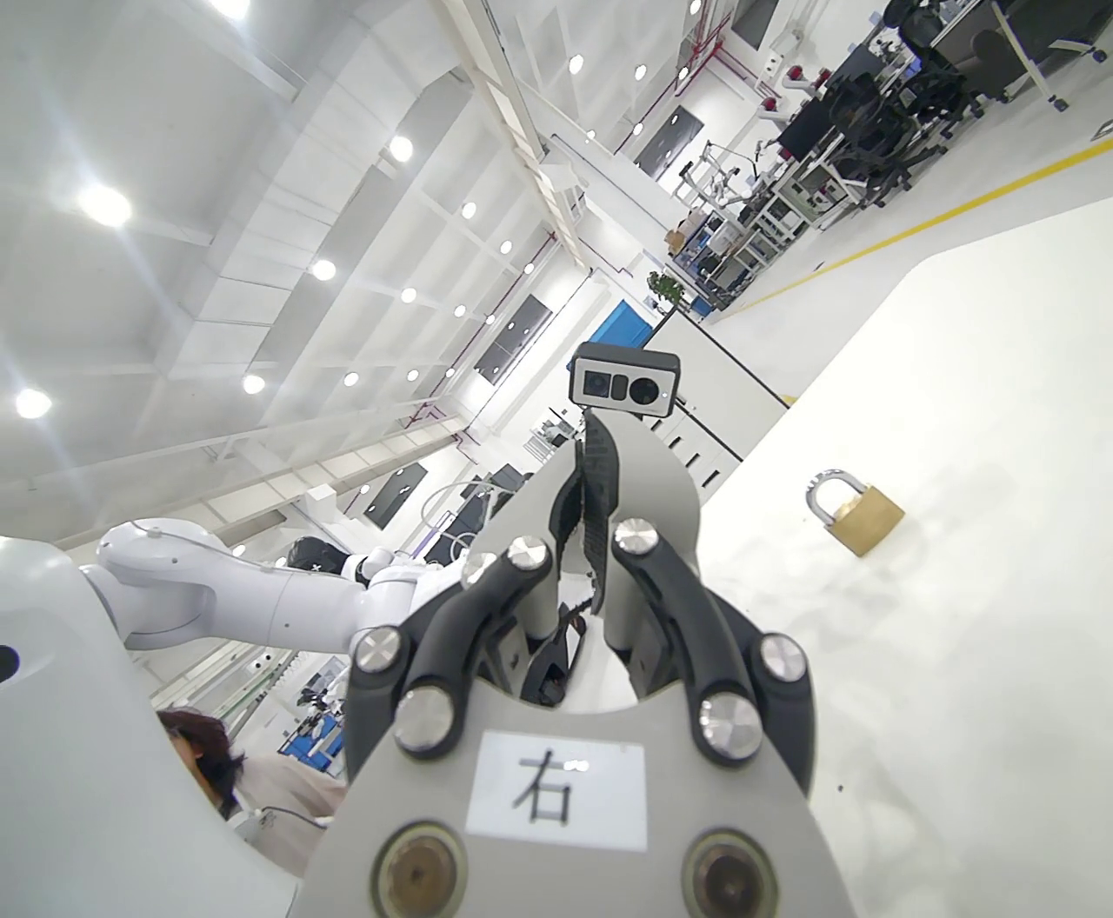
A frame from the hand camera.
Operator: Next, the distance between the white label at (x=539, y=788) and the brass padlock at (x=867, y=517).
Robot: 0.317 meters
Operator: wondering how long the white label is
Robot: 0.024 meters
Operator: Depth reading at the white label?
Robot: 0.055 meters
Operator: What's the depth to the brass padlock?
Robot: 0.289 meters
